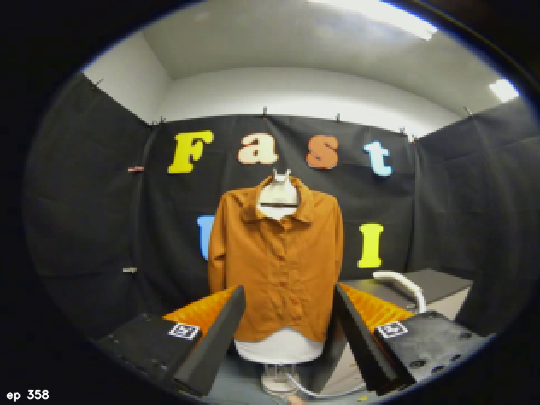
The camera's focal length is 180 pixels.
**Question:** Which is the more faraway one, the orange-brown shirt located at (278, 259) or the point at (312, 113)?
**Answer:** The point at (312, 113).

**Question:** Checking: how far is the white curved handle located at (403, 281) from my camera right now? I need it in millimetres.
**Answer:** Roughly 438mm.

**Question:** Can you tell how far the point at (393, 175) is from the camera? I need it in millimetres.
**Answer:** Roughly 1013mm.

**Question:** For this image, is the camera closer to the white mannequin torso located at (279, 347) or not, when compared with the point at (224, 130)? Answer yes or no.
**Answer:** Yes.

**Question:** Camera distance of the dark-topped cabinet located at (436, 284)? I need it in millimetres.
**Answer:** Roughly 408mm.

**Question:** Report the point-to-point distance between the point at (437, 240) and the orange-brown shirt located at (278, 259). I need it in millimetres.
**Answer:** Roughly 1098mm.

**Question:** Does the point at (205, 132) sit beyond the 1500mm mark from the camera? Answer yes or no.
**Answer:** No.

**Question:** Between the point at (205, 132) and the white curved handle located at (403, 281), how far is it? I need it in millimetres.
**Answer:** Roughly 1302mm.

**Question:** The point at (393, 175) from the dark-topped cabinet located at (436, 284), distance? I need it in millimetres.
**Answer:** Roughly 856mm.

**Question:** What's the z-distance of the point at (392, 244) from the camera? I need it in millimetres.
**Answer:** Roughly 970mm.

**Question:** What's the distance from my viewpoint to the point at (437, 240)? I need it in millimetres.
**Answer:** Roughly 802mm.

